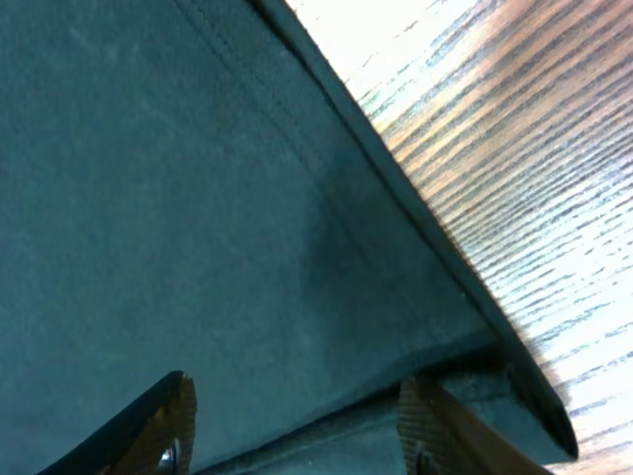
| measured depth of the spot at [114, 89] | 0.14 m |
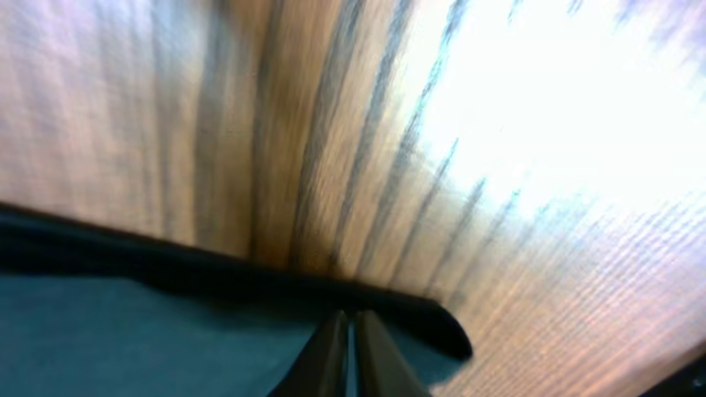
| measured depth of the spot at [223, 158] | 0.08 m |
